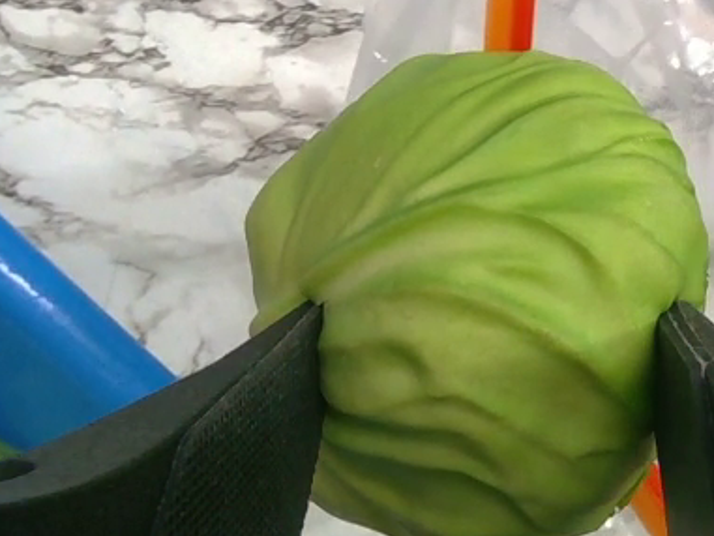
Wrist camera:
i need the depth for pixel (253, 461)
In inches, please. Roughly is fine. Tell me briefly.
4 inches, roughly.
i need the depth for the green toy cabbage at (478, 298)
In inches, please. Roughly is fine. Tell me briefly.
5 inches, roughly.
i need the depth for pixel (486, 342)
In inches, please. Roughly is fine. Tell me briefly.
5 inches, roughly.
